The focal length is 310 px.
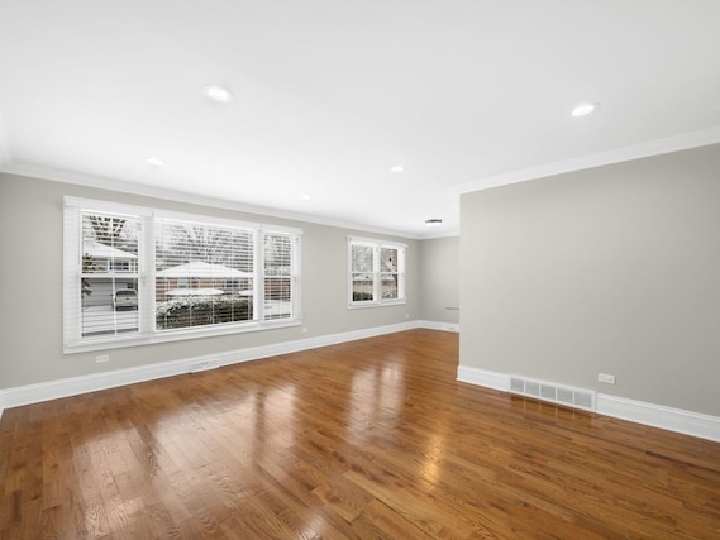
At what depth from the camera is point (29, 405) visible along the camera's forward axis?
3260 millimetres

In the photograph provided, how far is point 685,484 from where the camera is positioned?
6.97ft

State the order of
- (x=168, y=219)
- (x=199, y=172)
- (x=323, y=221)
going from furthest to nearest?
(x=323, y=221) > (x=168, y=219) > (x=199, y=172)

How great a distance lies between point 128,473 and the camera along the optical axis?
7.01 feet

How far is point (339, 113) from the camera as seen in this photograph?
92.5 inches

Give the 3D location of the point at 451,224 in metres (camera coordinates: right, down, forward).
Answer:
(2.07, -1.05, 7.10)

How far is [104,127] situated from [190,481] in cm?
285

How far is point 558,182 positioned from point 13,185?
238 inches

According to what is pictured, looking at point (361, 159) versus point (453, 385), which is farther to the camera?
point (453, 385)

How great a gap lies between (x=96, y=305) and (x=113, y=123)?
8.17 feet

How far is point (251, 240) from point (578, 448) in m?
5.07

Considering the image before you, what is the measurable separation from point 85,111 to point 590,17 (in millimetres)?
3287

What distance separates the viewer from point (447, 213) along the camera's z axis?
5912 millimetres

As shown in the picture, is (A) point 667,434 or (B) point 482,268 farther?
(B) point 482,268

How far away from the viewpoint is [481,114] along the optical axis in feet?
7.88

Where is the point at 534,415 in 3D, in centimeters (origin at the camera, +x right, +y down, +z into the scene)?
(177, 148, 319)

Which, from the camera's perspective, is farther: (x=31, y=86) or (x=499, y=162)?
(x=499, y=162)

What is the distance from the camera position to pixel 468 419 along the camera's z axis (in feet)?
10.1

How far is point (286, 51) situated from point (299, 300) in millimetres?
4683

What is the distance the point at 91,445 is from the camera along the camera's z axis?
8.16ft

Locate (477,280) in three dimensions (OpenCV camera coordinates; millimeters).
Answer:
(1550, 132, 4112)

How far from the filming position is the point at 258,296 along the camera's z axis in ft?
17.7

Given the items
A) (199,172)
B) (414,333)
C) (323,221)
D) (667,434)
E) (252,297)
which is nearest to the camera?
(667,434)
